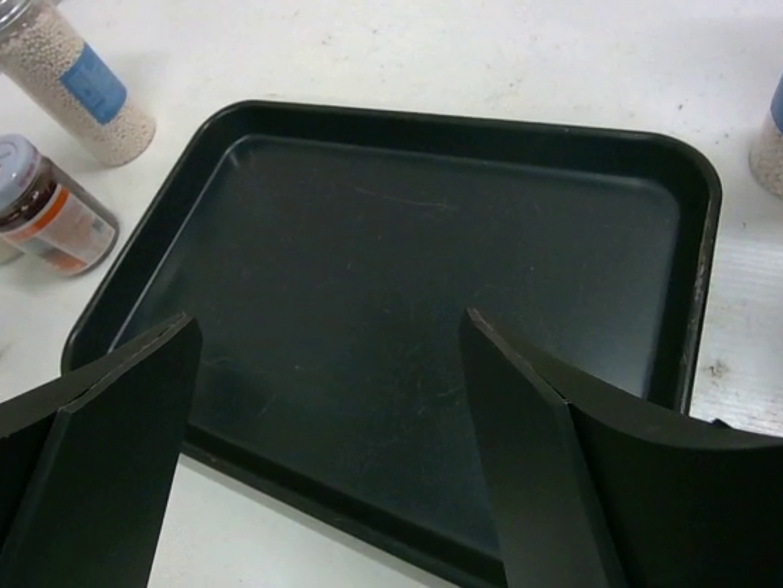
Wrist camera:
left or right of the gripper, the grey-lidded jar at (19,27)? left
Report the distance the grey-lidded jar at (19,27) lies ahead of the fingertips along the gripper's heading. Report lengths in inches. 10.6 in
